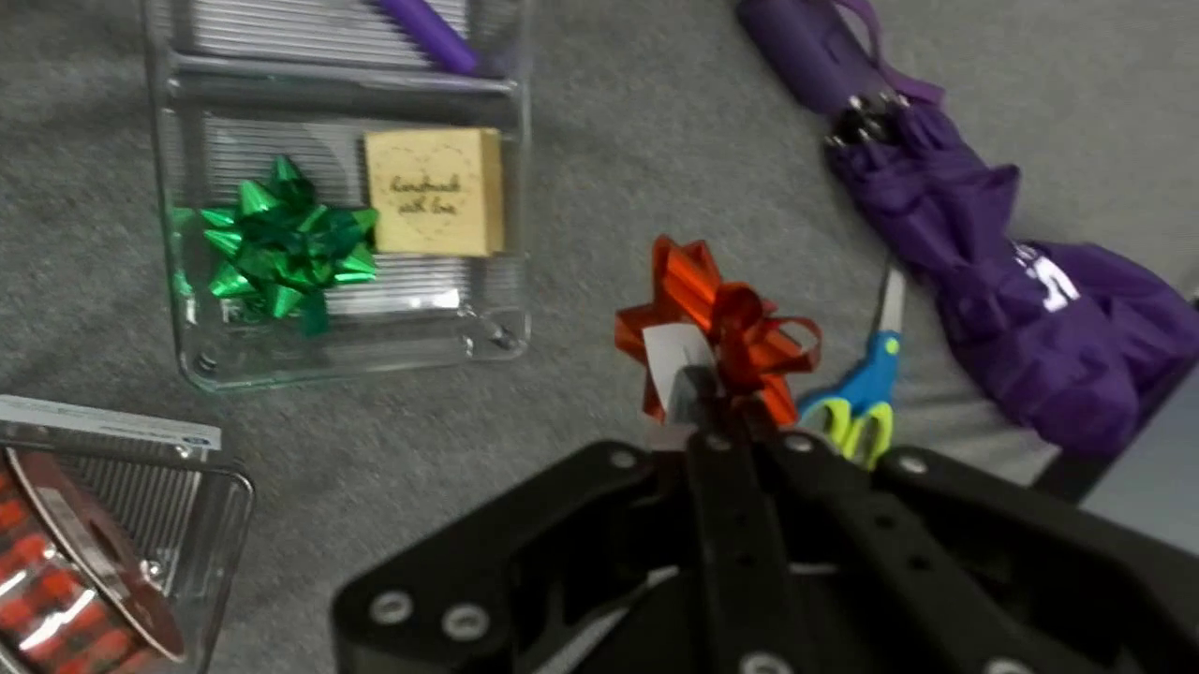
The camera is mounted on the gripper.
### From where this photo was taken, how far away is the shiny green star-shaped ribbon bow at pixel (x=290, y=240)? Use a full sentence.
The shiny green star-shaped ribbon bow at pixel (x=290, y=240) sits 276 mm from the camera.

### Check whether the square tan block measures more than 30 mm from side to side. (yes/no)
Yes.

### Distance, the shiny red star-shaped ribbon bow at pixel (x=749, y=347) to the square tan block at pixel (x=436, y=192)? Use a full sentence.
The vector from the shiny red star-shaped ribbon bow at pixel (x=749, y=347) to the square tan block has a length of 172 mm.

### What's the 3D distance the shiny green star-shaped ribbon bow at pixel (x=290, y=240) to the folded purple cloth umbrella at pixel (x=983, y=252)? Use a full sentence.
The vector from the shiny green star-shaped ribbon bow at pixel (x=290, y=240) to the folded purple cloth umbrella has a length of 392 mm.

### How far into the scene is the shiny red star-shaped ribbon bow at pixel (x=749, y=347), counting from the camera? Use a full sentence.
Measured from the camera, the shiny red star-shaped ribbon bow at pixel (x=749, y=347) is 153 mm away.

